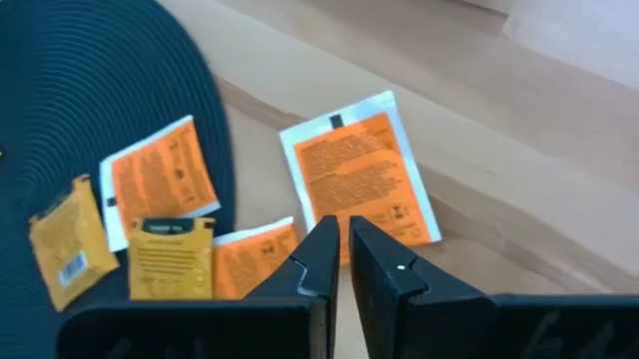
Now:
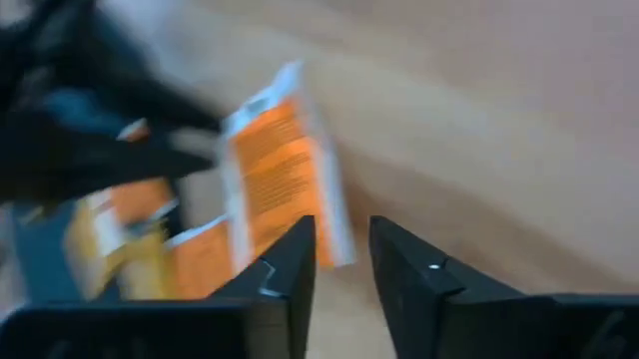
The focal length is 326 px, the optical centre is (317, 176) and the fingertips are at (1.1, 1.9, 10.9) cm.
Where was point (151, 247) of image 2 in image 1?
[196, 246]
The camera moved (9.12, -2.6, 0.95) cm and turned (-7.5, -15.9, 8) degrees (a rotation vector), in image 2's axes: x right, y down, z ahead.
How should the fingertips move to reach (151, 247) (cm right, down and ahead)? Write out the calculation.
Match in image 1: (196, 246)
Lens distortion: small
With the camera's turn undone = (196, 246) rotated by (7.5, 15.9, -8) degrees = (300, 208)
Disparity in x = 300 - 151 = 149 px
Pixels from centre = 300 - 317 = -17 px
Depth = (focal length × move right - pixels from centre × move ahead) / disparity = (326 × 9.12 - (-17) × 0.95) / 149 = (2973.12 - (-16.15)) / 149 = 2989.27 / 149 = 20.1 cm
Right of the camera ≈ -10.4 cm
Down from the camera ≈ 4.4 cm
From the fingertips = (right, down, depth) - fingertips = (-10.4, 4.4, 20.1) - (1.1, 1.9, 10.9) = (-11.5, 2.5, 9.2) cm
Between the fingers? no
